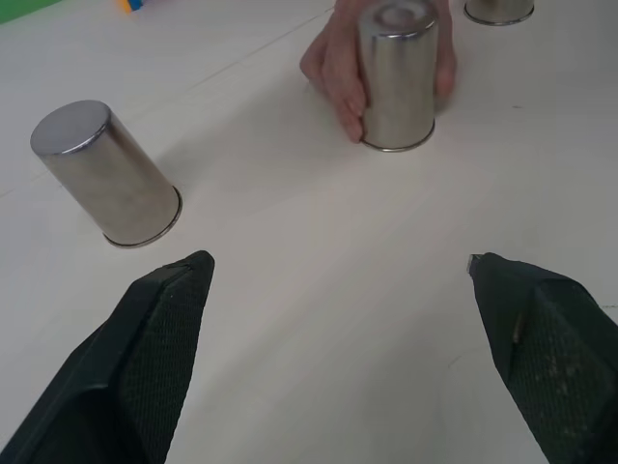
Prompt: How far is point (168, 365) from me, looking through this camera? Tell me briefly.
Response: The scene depth at point (168, 365) is 7.2 centimetres.

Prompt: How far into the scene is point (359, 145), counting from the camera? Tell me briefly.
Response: The depth of point (359, 145) is 28.2 centimetres.

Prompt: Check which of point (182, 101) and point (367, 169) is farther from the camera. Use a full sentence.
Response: Of point (182, 101) and point (367, 169), the one with the larger depth is point (182, 101).

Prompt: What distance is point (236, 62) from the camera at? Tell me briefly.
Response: Along the camera's viewing axis, point (236, 62) is 37.5 centimetres out.

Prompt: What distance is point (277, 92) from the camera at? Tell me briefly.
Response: Looking through the camera, point (277, 92) is about 33.6 centimetres away.

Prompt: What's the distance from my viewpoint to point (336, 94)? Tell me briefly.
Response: Measured from the camera, point (336, 94) is 27.0 centimetres away.

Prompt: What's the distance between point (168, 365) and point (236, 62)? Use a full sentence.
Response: Point (236, 62) lies at a distance from point (168, 365) of about 36.3 centimetres.

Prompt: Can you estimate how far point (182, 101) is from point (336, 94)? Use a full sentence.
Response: The segment joining point (336, 94) and point (182, 101) has a length of 16.2 centimetres.

